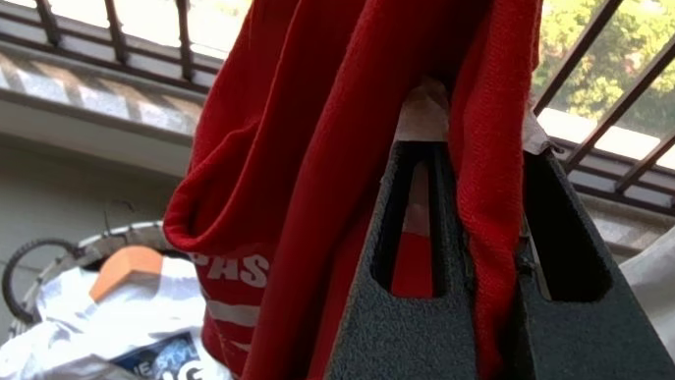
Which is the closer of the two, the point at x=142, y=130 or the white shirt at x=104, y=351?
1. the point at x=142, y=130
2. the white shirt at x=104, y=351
2
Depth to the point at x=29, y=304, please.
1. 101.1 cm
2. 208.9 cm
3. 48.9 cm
1
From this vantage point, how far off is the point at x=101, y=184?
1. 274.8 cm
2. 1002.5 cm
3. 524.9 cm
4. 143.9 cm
4
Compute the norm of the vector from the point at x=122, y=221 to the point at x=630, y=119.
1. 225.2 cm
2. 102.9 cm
2
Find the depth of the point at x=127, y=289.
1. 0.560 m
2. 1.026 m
2
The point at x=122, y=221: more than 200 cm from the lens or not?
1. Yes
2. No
2
